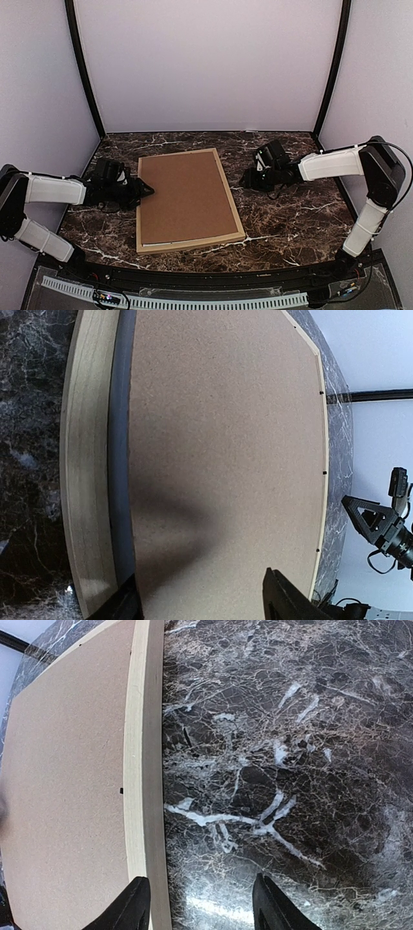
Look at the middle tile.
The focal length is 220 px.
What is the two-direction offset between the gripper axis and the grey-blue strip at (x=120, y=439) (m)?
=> Move the gripper 0.040 m to the left and 0.058 m up.
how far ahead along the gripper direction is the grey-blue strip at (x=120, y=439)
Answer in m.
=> That'd be 0.033 m.
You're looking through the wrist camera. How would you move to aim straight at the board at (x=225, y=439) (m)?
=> It needs 0.014 m to the right and 0.044 m up.
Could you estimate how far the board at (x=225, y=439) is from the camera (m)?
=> That's 0.144 m.
